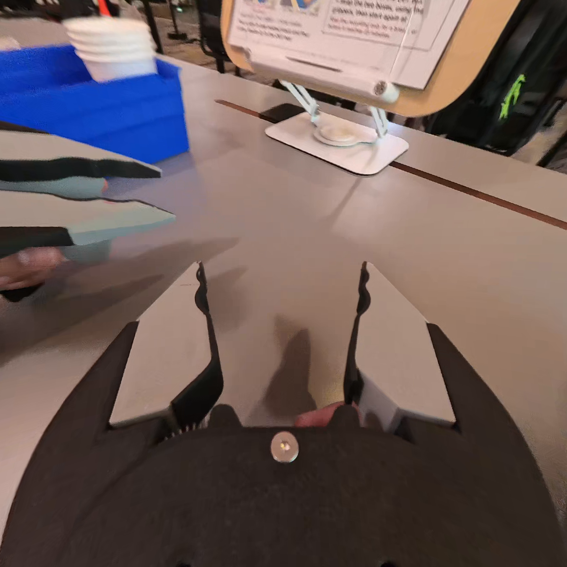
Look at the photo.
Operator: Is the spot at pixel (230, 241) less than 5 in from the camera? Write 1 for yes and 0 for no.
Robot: 0
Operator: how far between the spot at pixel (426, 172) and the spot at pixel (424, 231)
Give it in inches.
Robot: around 6.0 in
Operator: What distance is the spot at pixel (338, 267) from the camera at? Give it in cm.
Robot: around 24.7 cm
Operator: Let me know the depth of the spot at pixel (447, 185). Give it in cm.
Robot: around 35.4 cm
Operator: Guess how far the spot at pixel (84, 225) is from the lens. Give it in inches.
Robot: around 5.5 in
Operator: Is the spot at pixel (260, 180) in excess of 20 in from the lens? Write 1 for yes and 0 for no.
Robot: 0
